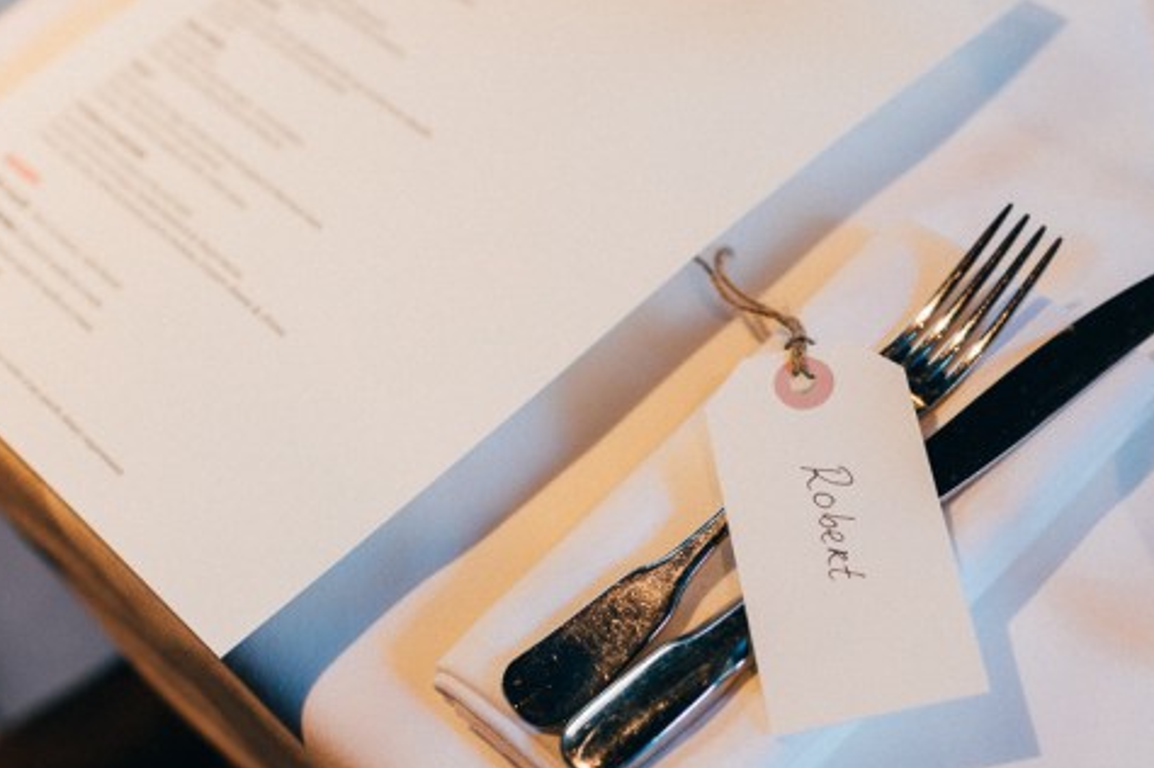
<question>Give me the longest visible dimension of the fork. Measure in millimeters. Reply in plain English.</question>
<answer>I'd guess 187 millimeters.</answer>
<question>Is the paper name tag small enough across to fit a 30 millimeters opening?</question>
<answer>no</answer>
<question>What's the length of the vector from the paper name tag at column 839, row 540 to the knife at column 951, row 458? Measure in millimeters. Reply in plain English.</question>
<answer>Close to 39 millimeters.</answer>
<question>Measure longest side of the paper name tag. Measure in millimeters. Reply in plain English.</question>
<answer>Best guess, 97 millimeters.</answer>
